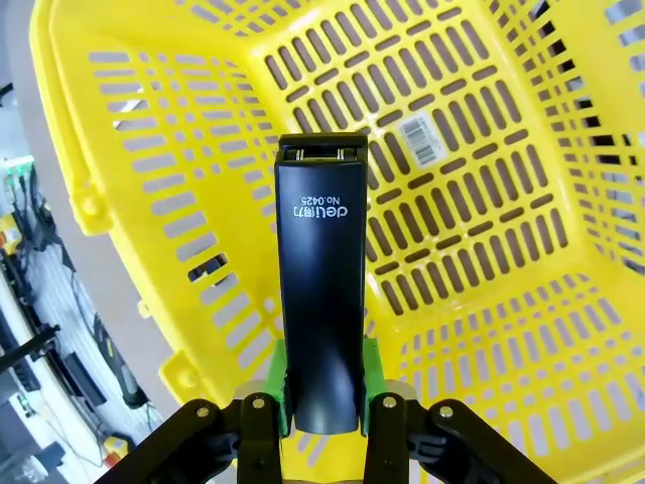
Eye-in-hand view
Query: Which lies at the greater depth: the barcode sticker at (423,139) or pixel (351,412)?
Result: the barcode sticker at (423,139)
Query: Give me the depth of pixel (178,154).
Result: 18.3 cm
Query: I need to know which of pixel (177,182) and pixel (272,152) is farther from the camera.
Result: pixel (272,152)
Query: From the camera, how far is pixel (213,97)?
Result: 22.4 cm
